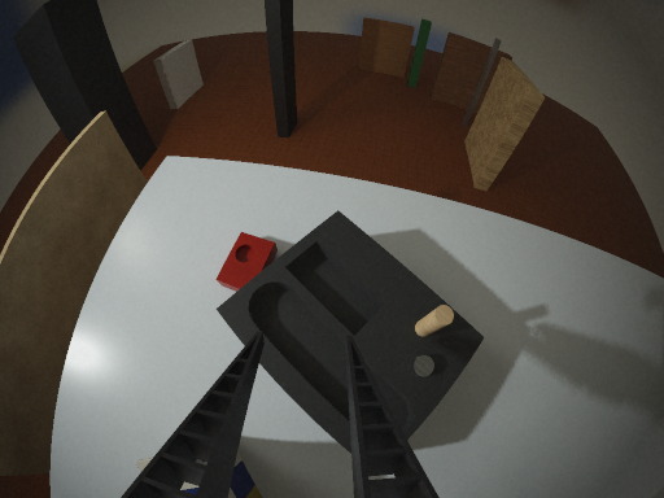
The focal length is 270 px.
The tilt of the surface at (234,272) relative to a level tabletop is 0 degrees.
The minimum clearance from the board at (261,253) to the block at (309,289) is 0.8 cm.
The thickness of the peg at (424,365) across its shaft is 1.8 cm.
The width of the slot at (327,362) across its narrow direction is 4.6 cm.
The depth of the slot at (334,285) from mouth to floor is 1.5 cm.
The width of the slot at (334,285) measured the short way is 4.0 cm.
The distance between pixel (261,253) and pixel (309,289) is 8.2 cm.
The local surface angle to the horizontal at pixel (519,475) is 0 degrees.
